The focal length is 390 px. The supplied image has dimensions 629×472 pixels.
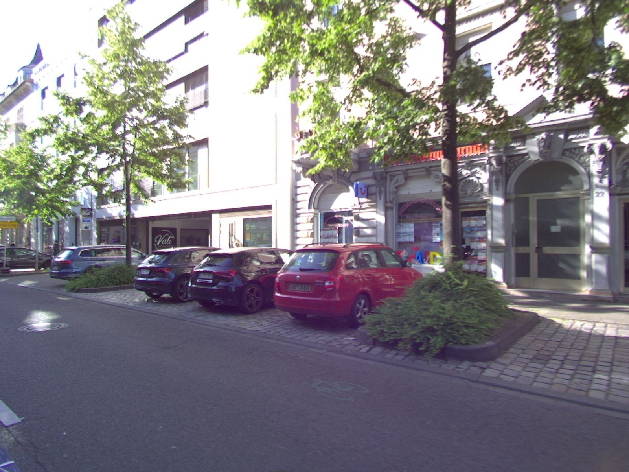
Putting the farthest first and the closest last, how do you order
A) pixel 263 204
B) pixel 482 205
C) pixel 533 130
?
pixel 263 204, pixel 482 205, pixel 533 130

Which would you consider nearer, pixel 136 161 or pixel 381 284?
pixel 381 284

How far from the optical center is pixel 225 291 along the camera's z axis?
26.5ft

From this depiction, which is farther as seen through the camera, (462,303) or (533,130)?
(533,130)

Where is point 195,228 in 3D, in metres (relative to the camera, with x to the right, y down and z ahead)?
(-8.46, -0.53, 27.22)

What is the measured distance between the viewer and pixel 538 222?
1092 cm

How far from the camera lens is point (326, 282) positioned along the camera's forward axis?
21.9ft

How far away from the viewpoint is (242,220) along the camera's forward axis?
57.6ft

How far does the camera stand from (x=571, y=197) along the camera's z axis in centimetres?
1055

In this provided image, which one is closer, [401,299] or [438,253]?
[401,299]

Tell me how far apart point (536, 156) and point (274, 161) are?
30.5 ft

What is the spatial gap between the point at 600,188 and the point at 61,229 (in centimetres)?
3356

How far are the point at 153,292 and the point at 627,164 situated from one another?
11.8 meters

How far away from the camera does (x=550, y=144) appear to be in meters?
10.4

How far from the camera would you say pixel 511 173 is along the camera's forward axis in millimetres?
11138

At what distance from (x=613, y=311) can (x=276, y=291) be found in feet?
23.1

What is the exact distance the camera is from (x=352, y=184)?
14.1 m

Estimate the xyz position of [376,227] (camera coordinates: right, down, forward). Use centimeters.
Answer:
(206, -29, 1352)

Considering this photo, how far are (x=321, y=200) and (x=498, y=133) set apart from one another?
27.4ft

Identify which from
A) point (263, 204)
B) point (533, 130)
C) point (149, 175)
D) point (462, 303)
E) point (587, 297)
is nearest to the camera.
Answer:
point (462, 303)

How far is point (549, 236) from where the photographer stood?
10842 mm

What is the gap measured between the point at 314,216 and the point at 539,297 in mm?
7753

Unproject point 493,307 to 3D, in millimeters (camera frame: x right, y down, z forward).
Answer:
(2679, 1042, 6129)
